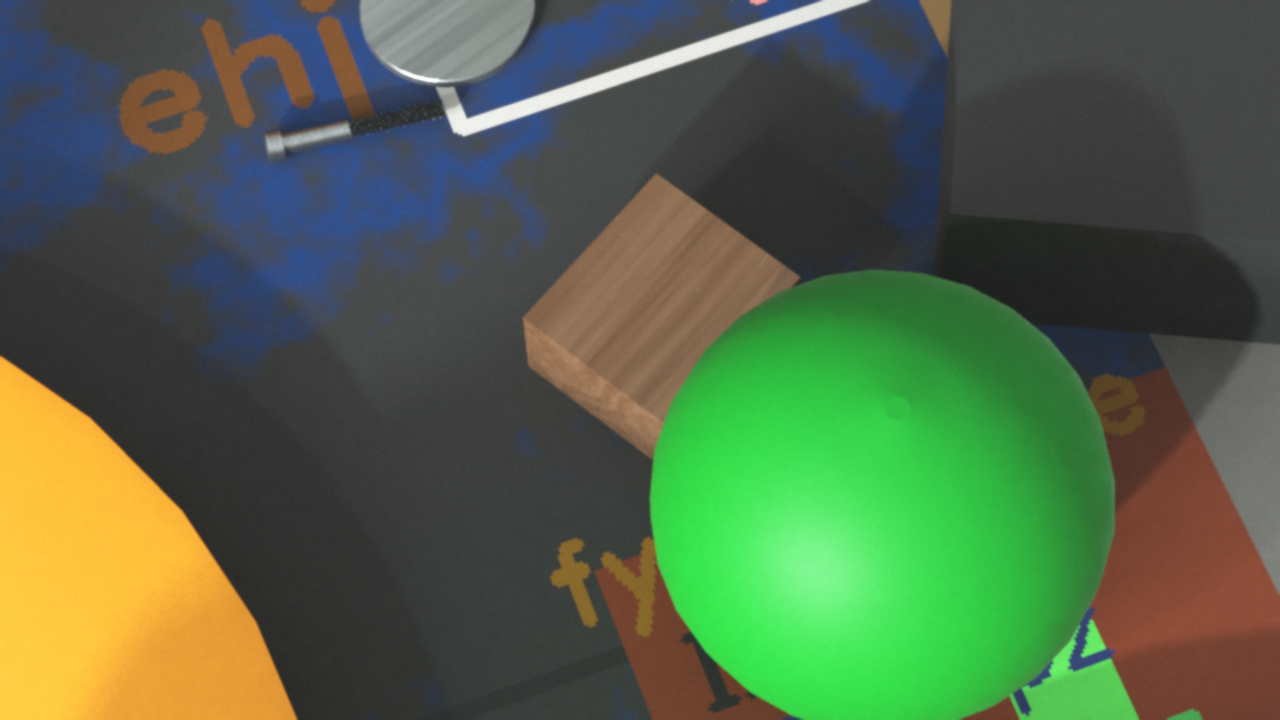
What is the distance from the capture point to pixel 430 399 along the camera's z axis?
1.263 ft

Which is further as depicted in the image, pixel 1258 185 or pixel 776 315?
pixel 1258 185

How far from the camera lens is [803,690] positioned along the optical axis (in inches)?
13.08

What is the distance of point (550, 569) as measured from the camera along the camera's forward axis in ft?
1.229

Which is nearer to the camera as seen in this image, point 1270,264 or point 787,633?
point 787,633

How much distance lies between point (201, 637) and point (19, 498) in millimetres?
32

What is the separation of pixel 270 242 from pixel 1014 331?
0.374 ft

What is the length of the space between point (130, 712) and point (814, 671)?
0.088 meters

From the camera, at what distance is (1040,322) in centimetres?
38.8

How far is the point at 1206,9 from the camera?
1.226ft

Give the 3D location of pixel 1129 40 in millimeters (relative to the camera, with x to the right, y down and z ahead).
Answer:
(64, -42, 372)

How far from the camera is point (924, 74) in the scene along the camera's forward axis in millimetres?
405

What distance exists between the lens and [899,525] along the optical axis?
0.319m

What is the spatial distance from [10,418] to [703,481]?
0.317 feet

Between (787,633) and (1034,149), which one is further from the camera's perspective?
(1034,149)

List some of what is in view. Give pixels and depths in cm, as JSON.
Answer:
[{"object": "block", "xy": [646, 308], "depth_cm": 37.3}, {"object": "bolt", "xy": [346, 130], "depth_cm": 39.8}]

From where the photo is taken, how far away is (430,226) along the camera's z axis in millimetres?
396

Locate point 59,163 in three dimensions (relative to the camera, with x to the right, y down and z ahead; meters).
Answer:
(-0.082, -0.028, 0.401)
